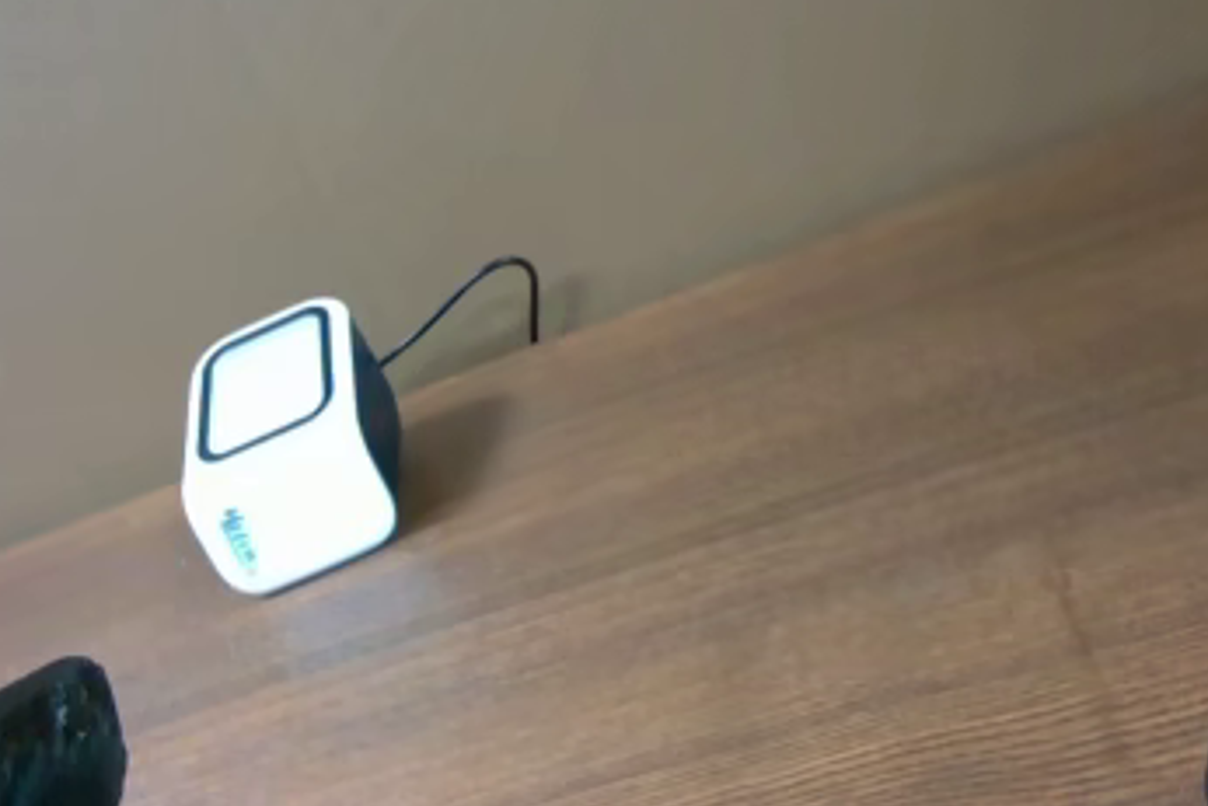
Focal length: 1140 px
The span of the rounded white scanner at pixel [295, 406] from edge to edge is 10 cm.
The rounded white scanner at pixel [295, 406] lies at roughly 53 cm from the camera.
